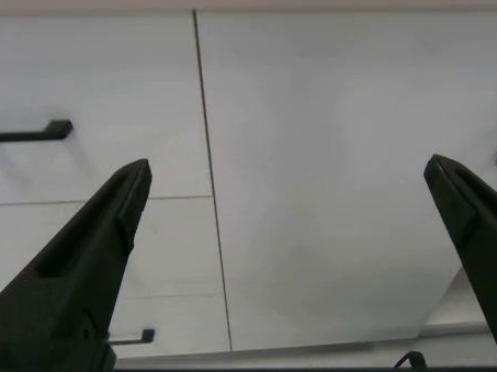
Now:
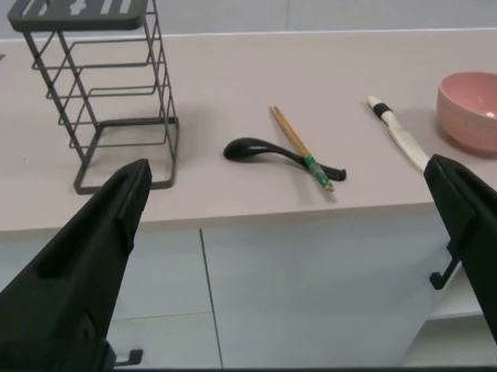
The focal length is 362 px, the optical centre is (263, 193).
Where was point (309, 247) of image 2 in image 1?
[345, 75]
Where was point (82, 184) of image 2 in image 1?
out of view
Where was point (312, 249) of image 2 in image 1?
[348, 80]
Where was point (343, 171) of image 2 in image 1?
out of view
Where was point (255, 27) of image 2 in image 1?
out of view
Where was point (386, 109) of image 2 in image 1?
out of view
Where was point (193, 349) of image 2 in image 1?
[189, 260]
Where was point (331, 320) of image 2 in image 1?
[363, 224]
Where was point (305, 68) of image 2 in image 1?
out of view
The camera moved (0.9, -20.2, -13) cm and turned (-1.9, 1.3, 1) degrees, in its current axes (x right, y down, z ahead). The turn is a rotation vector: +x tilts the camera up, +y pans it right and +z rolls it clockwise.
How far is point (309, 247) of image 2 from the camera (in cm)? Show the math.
In image 1: (345, 75)
Lens distortion: small
Corrected for the turn = (345, 75) rotated by (1.9, -1.3, -1) degrees = (335, 61)
Disparity in y = 61 - 247 = -186 px
Pixels from centre = 61 - 193 = -132 px
Depth = (focal length * move down - pixels from centre * move ahead) / disparity = (362 * (-20.2) - (-132) * (-13)) / (-186) = (-7312.4 - 1716) / (-186) = -9028.4 / (-186) = 48.5 cm
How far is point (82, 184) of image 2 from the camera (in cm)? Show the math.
In image 1: out of view, so can't triangulate
Depth: about 44.7 cm
